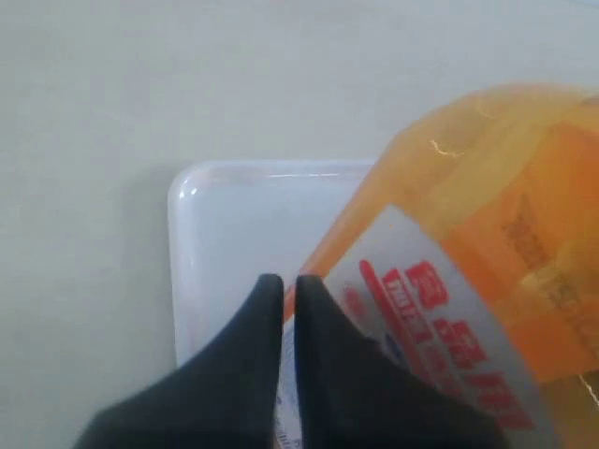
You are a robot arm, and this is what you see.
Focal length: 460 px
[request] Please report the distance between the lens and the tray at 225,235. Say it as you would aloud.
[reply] two hundred ninety-four millimetres
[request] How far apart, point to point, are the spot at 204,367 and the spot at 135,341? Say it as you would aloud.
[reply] one hundred ninety-five millimetres
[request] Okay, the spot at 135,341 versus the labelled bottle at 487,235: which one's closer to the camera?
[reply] the labelled bottle at 487,235
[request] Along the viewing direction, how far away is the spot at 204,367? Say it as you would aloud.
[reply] seventy-two millimetres
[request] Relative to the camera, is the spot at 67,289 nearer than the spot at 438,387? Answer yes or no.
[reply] no
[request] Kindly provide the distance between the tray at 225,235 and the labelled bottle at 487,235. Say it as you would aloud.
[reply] two hundred twenty-six millimetres
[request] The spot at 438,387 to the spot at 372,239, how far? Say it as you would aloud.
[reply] thirty-five millimetres
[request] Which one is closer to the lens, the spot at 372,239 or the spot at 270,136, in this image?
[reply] the spot at 372,239
